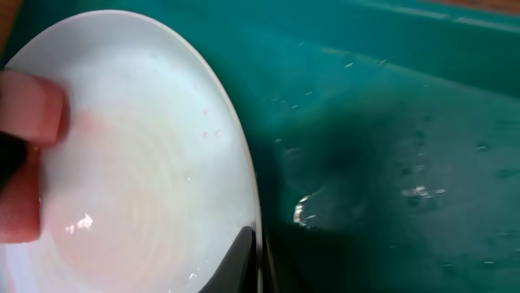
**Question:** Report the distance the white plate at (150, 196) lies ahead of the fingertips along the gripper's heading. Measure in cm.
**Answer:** 3

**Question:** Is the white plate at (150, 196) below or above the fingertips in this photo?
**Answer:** above

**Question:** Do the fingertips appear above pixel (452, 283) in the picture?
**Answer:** yes

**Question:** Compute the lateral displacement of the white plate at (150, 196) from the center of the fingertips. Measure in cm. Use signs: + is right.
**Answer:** -5

